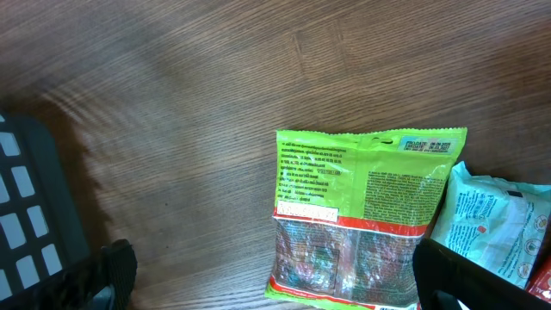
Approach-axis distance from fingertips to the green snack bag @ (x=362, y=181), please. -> 11.8 centimeters.
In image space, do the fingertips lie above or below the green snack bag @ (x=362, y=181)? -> Below.
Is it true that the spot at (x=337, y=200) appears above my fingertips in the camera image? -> Yes.
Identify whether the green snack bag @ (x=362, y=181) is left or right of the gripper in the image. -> Right!
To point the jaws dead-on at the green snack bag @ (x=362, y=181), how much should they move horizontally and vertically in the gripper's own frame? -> Right by 6.8 centimeters and down by 4.2 centimeters.
